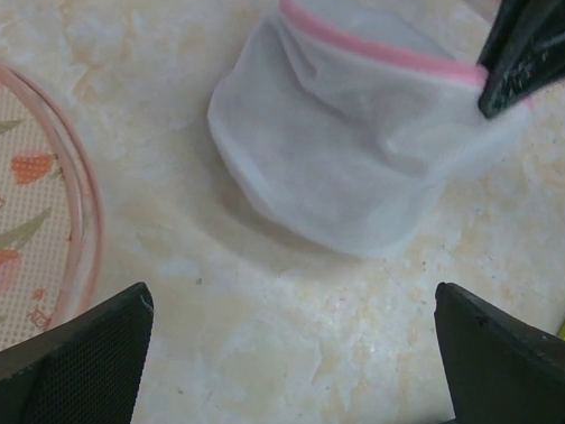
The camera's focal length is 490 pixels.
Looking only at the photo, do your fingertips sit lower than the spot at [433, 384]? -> no
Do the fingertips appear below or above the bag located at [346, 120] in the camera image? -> below
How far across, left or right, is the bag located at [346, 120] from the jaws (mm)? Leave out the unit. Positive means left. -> -27
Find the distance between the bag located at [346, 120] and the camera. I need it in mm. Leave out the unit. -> 250
